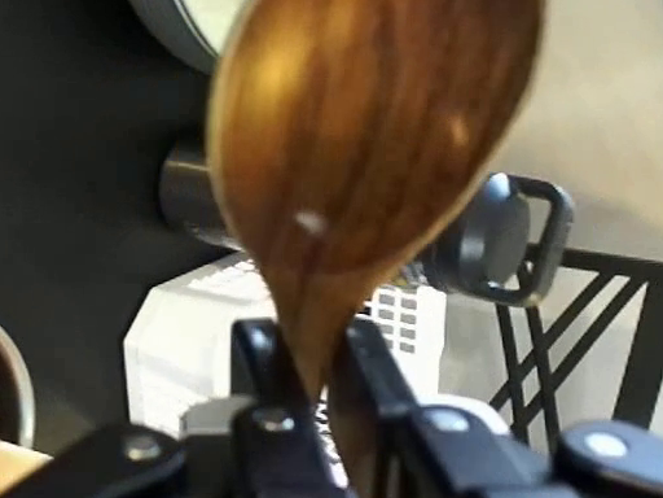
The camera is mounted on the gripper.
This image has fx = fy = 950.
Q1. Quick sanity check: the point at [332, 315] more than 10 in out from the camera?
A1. Nope

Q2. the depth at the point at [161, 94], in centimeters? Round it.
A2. Depth: 68 cm.

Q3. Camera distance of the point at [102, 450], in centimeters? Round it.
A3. 11 cm or so.

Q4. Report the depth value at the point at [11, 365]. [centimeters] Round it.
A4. Roughly 40 cm.

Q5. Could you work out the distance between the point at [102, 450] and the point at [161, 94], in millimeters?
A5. They're about 590 mm apart.

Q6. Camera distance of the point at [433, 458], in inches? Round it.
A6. About 5 in.

